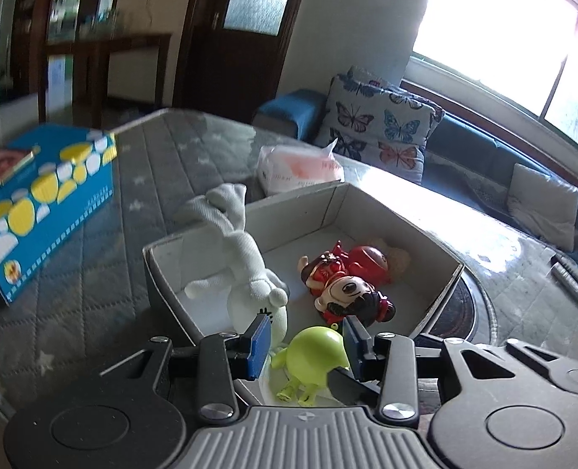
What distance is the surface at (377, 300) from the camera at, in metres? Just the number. 0.265
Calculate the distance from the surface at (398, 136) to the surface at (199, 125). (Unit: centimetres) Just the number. 122.0
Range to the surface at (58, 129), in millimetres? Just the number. 316
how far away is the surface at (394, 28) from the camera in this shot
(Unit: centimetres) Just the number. 154.9
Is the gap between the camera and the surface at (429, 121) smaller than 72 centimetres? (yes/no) No
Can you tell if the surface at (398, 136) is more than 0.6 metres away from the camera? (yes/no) Yes
